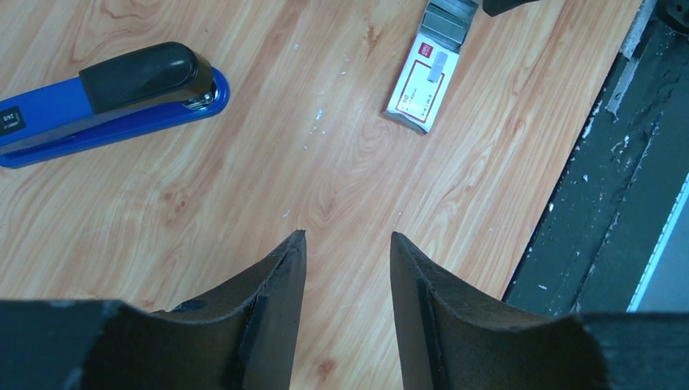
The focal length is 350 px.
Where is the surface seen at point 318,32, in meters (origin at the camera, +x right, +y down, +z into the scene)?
(-0.025, -0.127, 0.268)

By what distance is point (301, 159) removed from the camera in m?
0.268

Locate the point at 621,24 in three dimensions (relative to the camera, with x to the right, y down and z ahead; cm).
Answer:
(24.9, -16.0, 31.9)

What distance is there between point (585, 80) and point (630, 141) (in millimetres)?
72

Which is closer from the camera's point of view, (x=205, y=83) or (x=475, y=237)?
(x=205, y=83)

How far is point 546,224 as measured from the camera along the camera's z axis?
309 millimetres

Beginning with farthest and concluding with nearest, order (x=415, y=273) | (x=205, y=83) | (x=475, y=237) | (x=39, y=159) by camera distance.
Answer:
(x=475, y=237)
(x=39, y=159)
(x=205, y=83)
(x=415, y=273)

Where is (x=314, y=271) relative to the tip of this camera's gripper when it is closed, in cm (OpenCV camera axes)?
(-2.7, 4.0, 12.4)

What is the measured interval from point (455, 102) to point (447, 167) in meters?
0.054

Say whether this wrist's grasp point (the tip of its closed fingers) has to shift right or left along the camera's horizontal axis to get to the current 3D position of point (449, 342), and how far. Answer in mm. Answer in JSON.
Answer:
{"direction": "right", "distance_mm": 19}

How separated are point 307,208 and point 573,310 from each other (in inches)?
10.01

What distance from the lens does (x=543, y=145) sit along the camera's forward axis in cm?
30.8

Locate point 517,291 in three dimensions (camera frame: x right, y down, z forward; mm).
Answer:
(145, 81, 306)

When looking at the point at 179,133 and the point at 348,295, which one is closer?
the point at 179,133

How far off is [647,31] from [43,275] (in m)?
0.536

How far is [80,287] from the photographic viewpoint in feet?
0.794

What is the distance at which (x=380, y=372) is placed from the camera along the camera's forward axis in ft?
0.937

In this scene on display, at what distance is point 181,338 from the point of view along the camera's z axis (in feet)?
0.138

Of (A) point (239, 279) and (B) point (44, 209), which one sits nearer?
(A) point (239, 279)

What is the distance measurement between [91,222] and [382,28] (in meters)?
0.257

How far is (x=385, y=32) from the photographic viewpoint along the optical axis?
27.8cm

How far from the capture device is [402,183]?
11.19 inches

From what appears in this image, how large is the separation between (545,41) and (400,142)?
0.533ft

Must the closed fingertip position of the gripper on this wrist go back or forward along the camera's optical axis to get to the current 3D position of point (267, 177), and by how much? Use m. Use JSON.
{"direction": "forward", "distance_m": 0.115}

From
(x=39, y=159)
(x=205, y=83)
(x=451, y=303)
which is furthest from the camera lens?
(x=39, y=159)

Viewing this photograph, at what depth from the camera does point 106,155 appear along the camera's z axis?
0.795 feet

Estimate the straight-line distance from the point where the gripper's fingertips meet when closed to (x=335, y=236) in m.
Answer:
0.127
